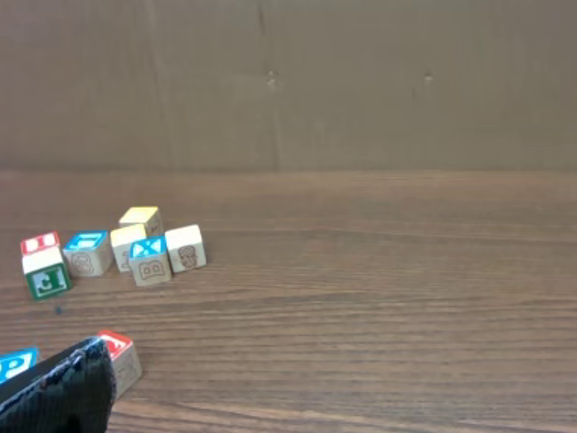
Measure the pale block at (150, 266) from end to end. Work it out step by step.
True span ≈ 4.0 cm
Edges: (145, 239), (154, 283)
Span in pixels = √((154 - 145)² + (283 - 239)²) = 45 px
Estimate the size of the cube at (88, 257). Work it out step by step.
True span ≈ 4.0 cm
Edges: (88, 232), (88, 276)
Span in pixels = 276 - 232 = 44 px
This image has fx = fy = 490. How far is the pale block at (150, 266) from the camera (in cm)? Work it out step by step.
Distance from the camera = focal length × true span / span in pixels = 490 × 4.0 / 45 = 43.6 cm
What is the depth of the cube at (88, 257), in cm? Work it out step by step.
Distance from the camera = focal length × true span / span in pixels = 490 × 4.0 / 44 = 44.5 cm
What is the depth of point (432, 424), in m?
0.292
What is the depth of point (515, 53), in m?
0.548
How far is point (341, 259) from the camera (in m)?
0.454
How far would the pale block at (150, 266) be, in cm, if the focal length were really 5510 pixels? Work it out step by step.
Distance from the camera = focal length × true span / span in pixels = 5510 × 4.0 / 45 = 489.8 cm
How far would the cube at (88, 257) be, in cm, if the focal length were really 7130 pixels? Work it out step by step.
Distance from the camera = focal length × true span / span in pixels = 7130 × 4.0 / 44 = 648.2 cm
